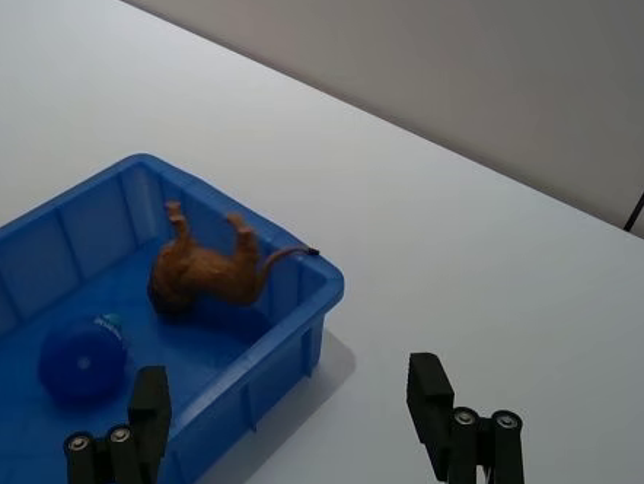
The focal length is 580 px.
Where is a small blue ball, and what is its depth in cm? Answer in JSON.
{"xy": [80, 366], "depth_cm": 31.0}
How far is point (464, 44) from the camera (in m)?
0.455
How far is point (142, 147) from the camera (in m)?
0.510
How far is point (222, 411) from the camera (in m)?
0.274
